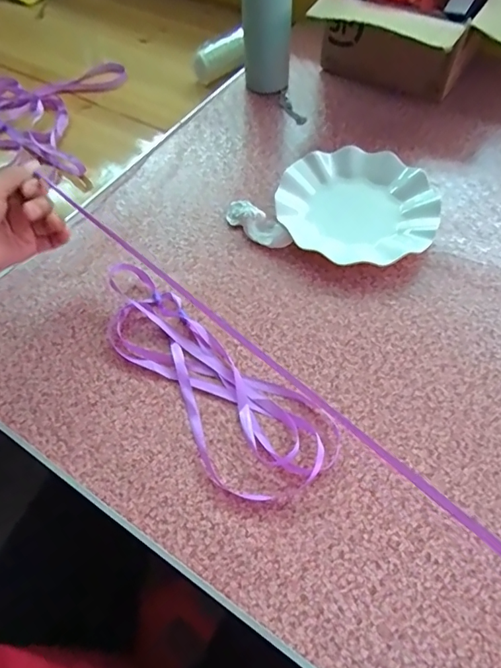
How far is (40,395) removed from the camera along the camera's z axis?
426 mm

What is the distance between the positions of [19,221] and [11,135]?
1.084 ft

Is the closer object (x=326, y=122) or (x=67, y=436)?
(x=67, y=436)

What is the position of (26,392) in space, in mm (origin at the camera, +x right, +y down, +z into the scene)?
(-215, 56, 428)

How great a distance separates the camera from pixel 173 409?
16.25 inches

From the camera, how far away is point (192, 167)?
1.918 feet

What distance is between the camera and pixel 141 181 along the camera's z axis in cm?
57.0

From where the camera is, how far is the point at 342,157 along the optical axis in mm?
553

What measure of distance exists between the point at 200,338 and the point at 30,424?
0.18 metres

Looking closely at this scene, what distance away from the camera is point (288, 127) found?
619mm

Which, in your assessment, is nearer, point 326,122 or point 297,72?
point 326,122

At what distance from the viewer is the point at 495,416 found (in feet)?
1.32

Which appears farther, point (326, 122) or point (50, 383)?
point (326, 122)

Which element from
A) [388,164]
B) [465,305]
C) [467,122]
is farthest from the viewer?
[467,122]

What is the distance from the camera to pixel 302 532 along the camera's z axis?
35.7 centimetres

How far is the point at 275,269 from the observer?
497 millimetres

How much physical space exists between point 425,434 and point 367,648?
17.2cm

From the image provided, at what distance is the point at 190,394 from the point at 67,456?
120 mm

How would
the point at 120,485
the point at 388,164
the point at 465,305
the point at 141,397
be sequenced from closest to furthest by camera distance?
the point at 120,485, the point at 141,397, the point at 465,305, the point at 388,164

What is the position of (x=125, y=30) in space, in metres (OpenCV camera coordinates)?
(-0.293, -0.709, 1.045)

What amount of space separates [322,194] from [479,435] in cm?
31.9

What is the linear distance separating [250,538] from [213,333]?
7.70 inches

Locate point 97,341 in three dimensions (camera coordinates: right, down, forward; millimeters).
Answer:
(-156, 8, 454)
